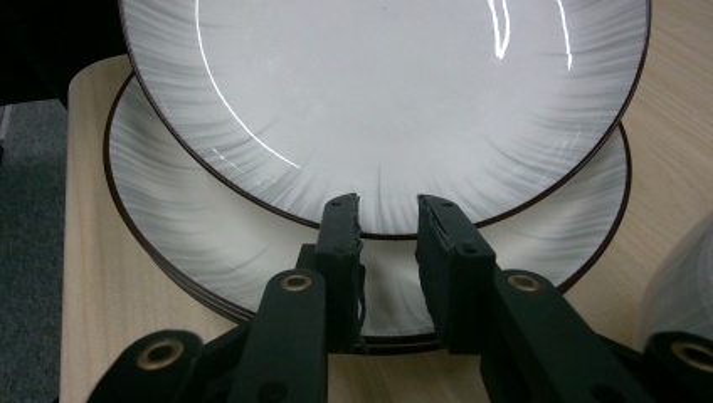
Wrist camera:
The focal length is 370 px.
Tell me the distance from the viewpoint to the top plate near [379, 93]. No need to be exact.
6 inches.
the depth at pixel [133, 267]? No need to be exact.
5 inches.
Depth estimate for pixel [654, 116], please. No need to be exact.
8 inches.
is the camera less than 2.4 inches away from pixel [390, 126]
No.
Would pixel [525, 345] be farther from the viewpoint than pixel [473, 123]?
No.
